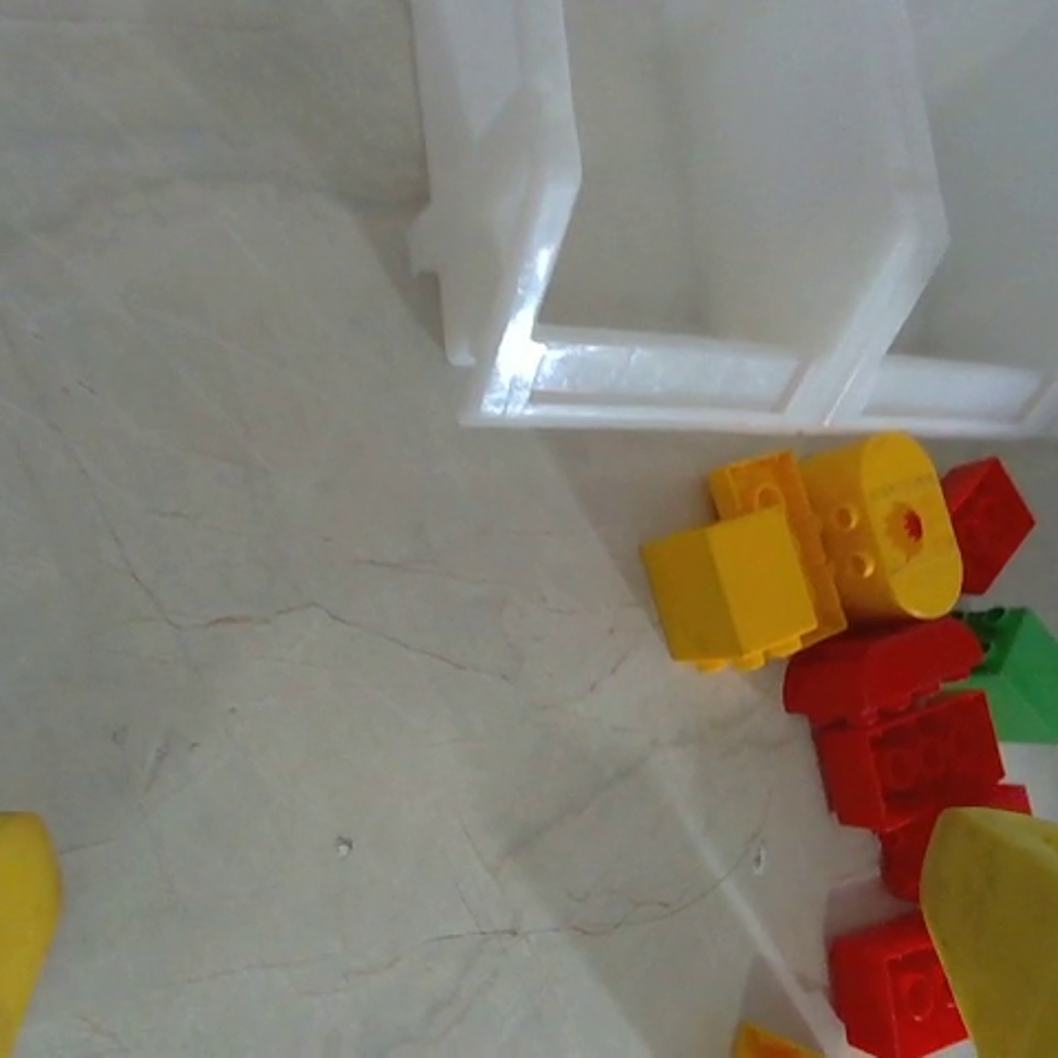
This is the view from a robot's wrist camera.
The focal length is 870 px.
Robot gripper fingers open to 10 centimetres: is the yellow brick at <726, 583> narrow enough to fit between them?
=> yes
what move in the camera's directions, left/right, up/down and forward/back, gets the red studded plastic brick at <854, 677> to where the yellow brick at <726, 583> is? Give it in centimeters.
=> left by 4.6 centimetres, up by 3.1 centimetres and back by 2.1 centimetres
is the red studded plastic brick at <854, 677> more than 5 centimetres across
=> no
